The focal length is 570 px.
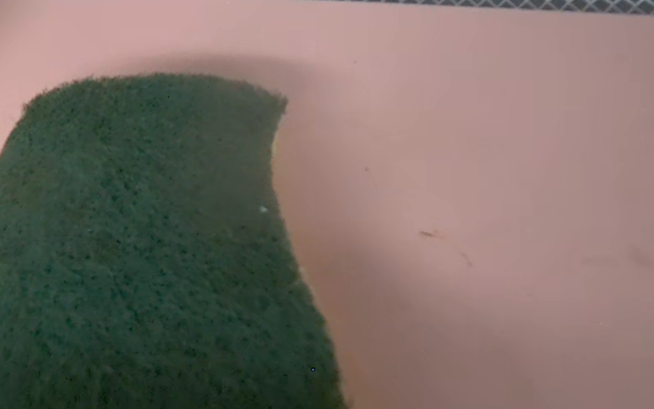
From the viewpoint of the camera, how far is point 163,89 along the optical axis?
0.463ft

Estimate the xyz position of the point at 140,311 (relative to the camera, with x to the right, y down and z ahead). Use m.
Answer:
(-0.033, 0.018, 0.098)

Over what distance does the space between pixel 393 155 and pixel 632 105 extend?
6.1 cm

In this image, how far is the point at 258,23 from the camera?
194 millimetres

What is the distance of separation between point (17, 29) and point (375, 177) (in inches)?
5.23

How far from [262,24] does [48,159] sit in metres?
0.10

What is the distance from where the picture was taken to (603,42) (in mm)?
198

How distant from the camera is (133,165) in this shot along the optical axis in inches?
4.74

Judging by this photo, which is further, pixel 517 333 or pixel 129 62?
pixel 129 62

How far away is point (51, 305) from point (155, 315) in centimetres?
1.9

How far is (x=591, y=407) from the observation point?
130 mm

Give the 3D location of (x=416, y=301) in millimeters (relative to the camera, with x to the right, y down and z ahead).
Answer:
(17, 20, 139)

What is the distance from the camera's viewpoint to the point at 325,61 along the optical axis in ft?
0.60

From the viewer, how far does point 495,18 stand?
20.2 centimetres

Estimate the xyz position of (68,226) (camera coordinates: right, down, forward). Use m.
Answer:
(-0.051, 0.004, 0.106)

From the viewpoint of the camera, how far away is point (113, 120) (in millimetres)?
129

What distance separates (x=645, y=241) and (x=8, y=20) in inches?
7.67

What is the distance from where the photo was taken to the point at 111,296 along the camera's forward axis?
0.10 m

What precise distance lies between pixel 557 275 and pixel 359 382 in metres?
0.05
